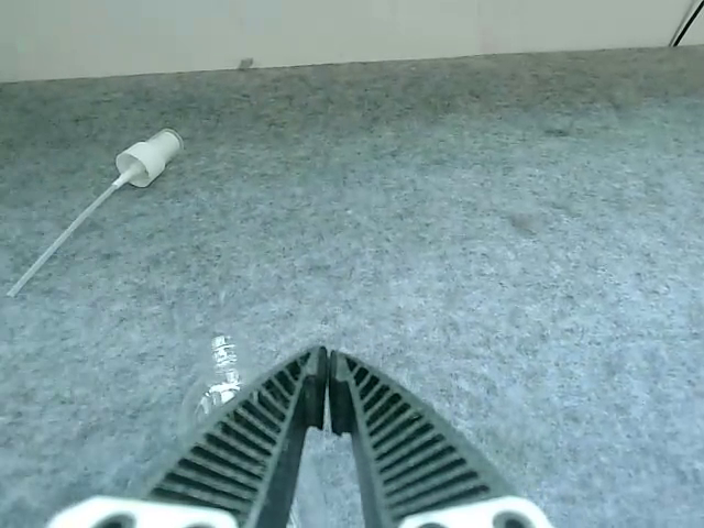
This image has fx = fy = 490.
lens-to-point at [575, 67] distance (cm) = 42.9
the point at [99, 343] depth (from camera) (cm) = 22.6
far object the point at [380, 497] vs the point at [262, 384] = point at [262, 384]
the point at [492, 422] distance to camera (cm) = 20.4
the point at [134, 164] depth (from camera) (cm) = 29.4
the point at [363, 437] z distance from camera (cm) = 9.4
Distance (the point at [134, 164], the point at [380, 497]) (cm) = 27.2
